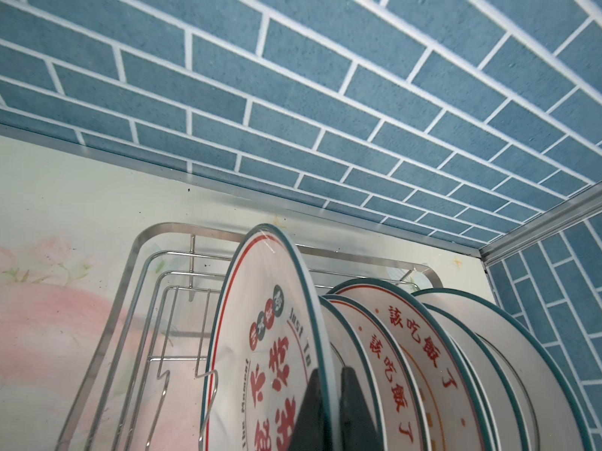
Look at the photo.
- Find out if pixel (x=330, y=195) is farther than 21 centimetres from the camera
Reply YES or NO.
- YES
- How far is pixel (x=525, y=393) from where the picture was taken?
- 16.5 centimetres
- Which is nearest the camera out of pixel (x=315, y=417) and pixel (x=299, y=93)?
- pixel (x=315, y=417)
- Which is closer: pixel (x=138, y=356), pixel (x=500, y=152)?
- pixel (x=138, y=356)
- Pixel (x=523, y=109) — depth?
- 29.3 centimetres
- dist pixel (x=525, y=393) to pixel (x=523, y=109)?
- 30.5 centimetres
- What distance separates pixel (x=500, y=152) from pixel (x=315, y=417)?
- 42.9 centimetres
